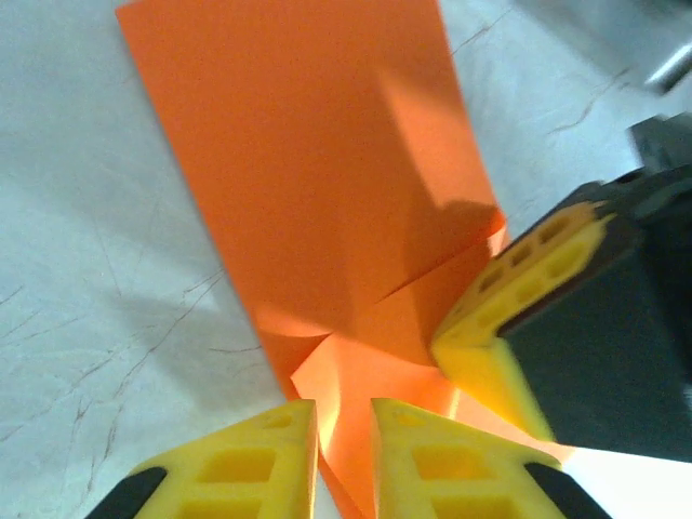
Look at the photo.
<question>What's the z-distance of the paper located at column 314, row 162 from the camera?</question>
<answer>It's roughly 12.6 cm from the lens.</answer>
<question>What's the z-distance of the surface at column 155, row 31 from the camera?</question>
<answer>It's roughly 11.1 cm from the lens.</answer>
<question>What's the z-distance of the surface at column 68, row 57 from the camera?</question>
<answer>It's roughly 10.4 cm from the lens.</answer>
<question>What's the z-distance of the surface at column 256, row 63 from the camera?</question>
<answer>It's roughly 12.1 cm from the lens.</answer>
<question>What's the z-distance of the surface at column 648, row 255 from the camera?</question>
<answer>It's roughly 8.5 cm from the lens.</answer>
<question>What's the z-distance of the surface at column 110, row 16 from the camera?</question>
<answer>It's roughly 10.7 cm from the lens.</answer>
